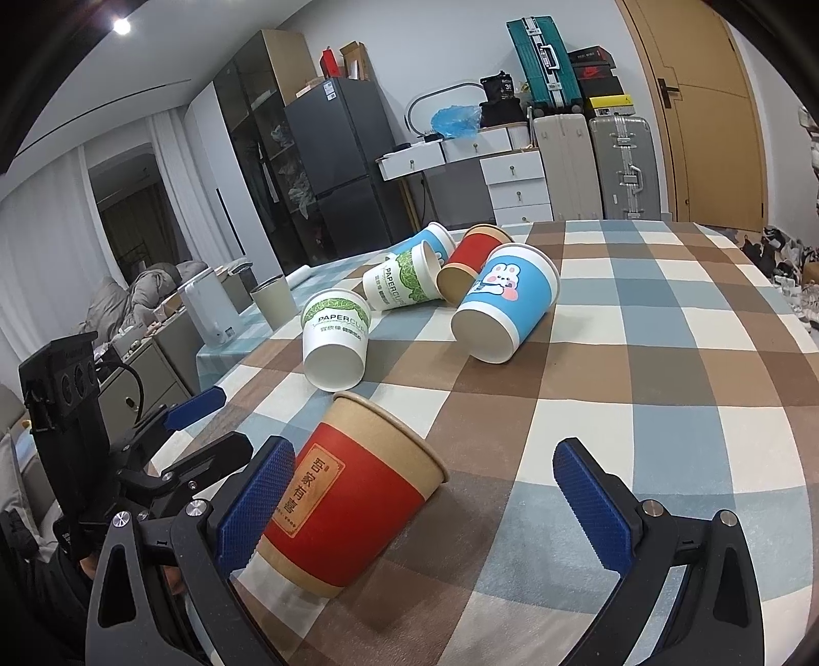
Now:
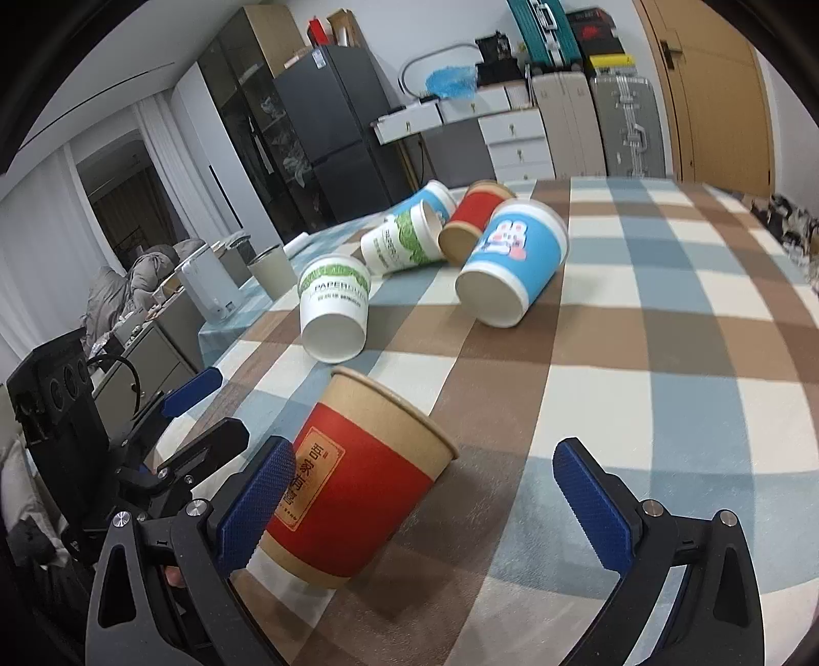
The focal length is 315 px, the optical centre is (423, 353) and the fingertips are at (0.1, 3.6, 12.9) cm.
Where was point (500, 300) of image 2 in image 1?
[492, 338]
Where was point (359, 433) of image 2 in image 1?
[359, 450]
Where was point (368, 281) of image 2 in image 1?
[368, 315]
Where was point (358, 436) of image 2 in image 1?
[357, 453]
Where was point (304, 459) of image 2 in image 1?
[306, 472]
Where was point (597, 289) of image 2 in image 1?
[585, 328]
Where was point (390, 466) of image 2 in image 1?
[387, 482]
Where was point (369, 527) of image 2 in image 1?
[362, 539]
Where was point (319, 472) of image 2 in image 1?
[320, 484]
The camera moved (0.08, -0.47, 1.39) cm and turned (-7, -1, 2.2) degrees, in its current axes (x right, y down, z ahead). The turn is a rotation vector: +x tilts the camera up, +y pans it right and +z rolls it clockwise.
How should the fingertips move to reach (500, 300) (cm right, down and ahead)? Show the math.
Same point in image 1: (492, 338)
Lens distortion: small
Corrected for the turn = (492, 338) rotated by (7, 1, -2.2) degrees = (497, 296)
Disparity in y = 296 - 300 = -4 px, too small to triangulate
Depth by eye: about 21.4 cm
Right of the camera: about 5.4 cm
Down from the camera: about -3.7 cm
From the fingertips = (right, down, depth) - fingertips = (5.4, -3.7, 21.4) - (0.1, 3.6, 12.9) = (5.3, -7.3, 8.5) cm
Would closing now pinch that exact spot? no
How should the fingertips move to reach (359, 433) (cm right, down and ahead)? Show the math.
Same point in image 1: (359, 450)
Lens distortion: too large to triangulate
Depth by eye: about 11.6 cm
Right of the camera = (x - centre x) * depth / focal length = (359 - 423) * 11.6 / 315 = -2.4 cm
Down from the camera = (y - centre y) * depth / focal length = (433 - 353) * 11.6 / 315 = 2.9 cm
From the fingertips = (right, down, depth) - fingertips = (-2.4, 2.9, 11.6) - (0.1, 3.6, 12.9) = (-2.5, -0.7, -1.3) cm
Would closing now pinch that exact spot? maybe
